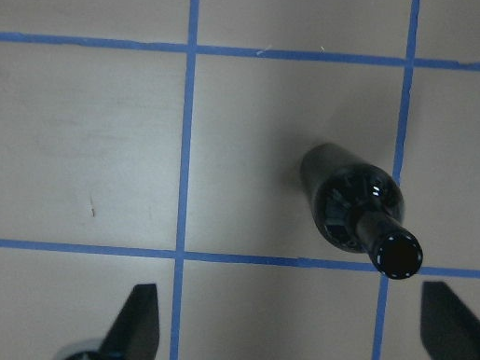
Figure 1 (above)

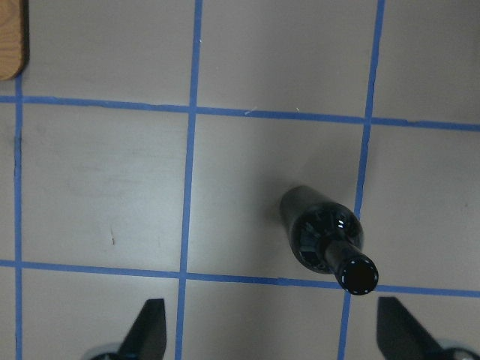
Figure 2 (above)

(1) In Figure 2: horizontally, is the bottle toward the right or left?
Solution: Right.
